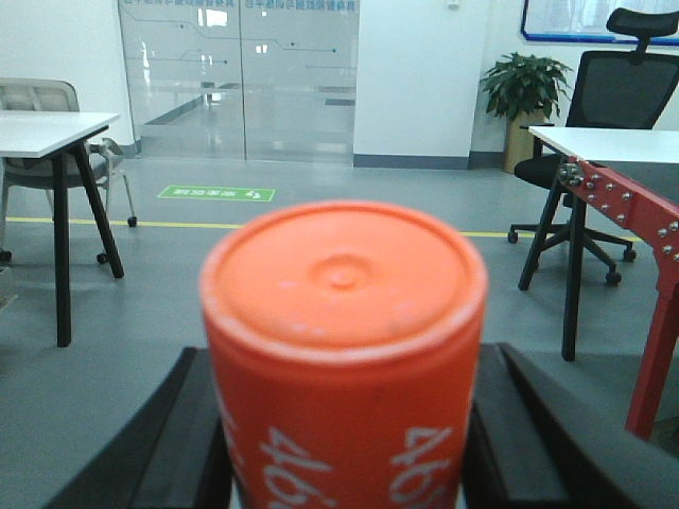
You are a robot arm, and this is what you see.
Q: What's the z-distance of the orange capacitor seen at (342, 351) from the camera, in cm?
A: ~6.9 cm
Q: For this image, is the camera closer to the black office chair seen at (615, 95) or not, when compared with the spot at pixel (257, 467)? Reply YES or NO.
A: NO
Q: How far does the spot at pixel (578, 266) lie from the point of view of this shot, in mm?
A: ~1927 mm
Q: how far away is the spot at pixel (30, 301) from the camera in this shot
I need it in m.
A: ~2.224 m
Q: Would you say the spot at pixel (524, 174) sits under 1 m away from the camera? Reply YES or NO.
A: NO
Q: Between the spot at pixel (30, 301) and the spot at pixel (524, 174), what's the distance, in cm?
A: ~234.8 cm
